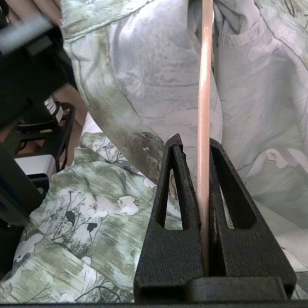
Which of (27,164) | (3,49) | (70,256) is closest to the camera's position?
(3,49)

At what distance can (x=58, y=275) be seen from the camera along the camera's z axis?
35.4 centimetres

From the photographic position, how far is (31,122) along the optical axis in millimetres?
682

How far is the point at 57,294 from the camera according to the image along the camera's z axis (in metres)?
0.339

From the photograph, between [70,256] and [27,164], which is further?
[27,164]

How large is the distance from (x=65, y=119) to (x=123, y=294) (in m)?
0.520

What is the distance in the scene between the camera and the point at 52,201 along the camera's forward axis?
0.456 meters

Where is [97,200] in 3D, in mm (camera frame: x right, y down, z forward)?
(-85, 70, 421)

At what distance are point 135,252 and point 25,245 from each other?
16.8cm

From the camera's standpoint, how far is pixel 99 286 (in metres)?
0.321

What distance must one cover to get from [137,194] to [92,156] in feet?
0.397

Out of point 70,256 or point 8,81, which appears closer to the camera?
point 8,81

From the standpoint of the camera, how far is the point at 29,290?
1.139ft

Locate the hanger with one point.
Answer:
(205, 86)

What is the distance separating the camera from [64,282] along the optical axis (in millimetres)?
346

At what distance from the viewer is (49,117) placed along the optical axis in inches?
26.78

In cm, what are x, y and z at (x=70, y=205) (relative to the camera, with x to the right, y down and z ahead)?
(-13.1, 8.0, 43.5)

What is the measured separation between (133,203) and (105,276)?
10.0 cm
